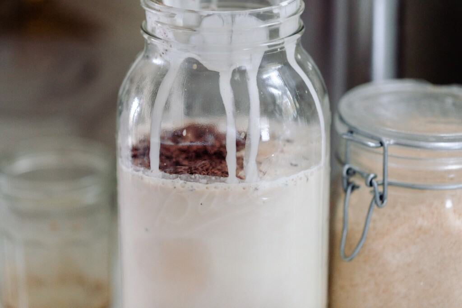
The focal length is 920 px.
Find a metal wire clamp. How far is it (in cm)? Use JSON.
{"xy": [368, 183], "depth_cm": 45.6}
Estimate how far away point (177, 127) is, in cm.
41.9
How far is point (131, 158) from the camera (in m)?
0.43
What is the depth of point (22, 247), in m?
0.56
